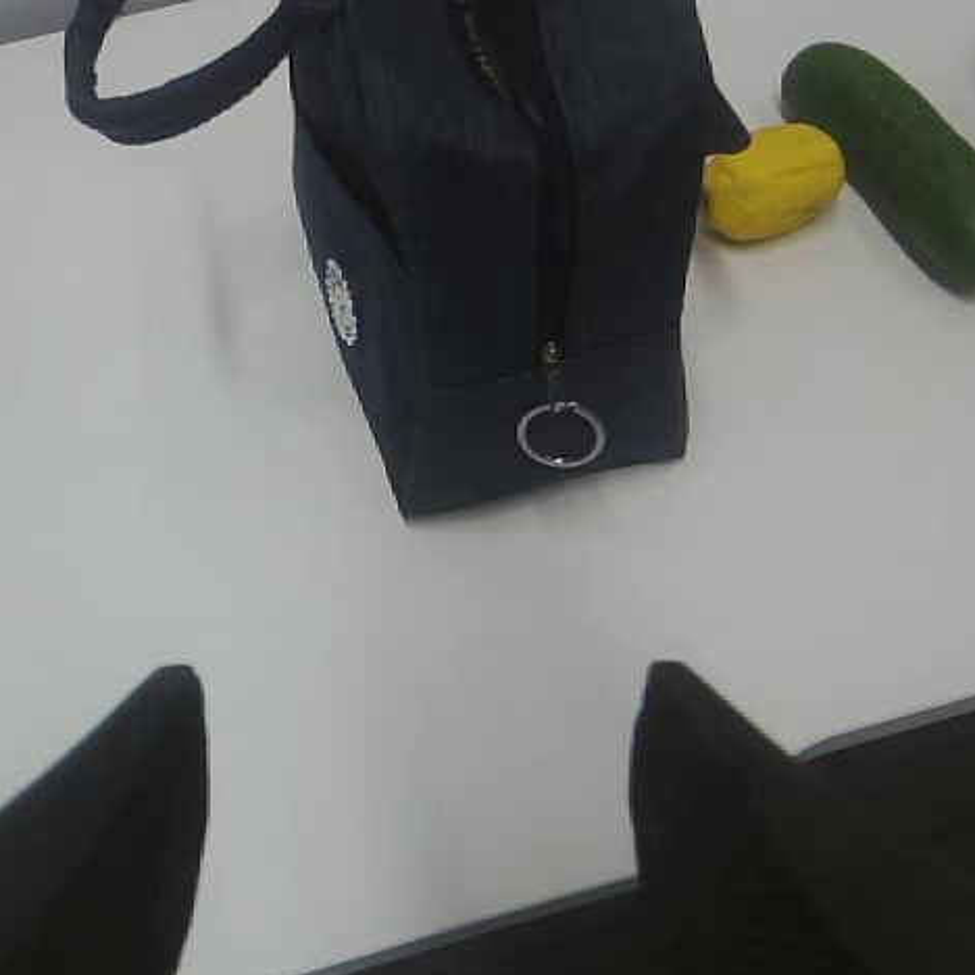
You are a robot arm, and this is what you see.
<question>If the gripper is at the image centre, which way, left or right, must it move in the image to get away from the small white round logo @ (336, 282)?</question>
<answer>right</answer>
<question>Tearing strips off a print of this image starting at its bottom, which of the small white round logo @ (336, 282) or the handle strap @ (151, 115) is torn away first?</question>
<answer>the small white round logo</answer>
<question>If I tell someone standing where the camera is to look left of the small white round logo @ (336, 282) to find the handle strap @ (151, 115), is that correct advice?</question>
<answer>yes</answer>
